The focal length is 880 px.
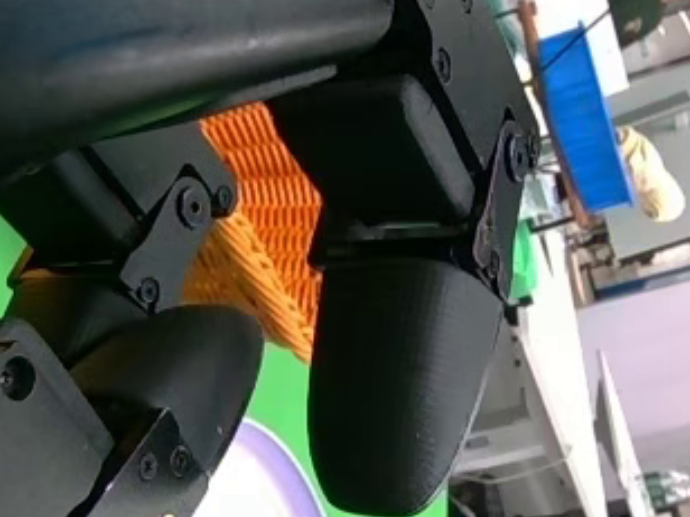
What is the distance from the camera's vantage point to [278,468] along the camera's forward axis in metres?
0.495

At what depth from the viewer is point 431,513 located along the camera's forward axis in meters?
0.783

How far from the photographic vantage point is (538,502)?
381.0cm

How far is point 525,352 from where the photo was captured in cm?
138.3
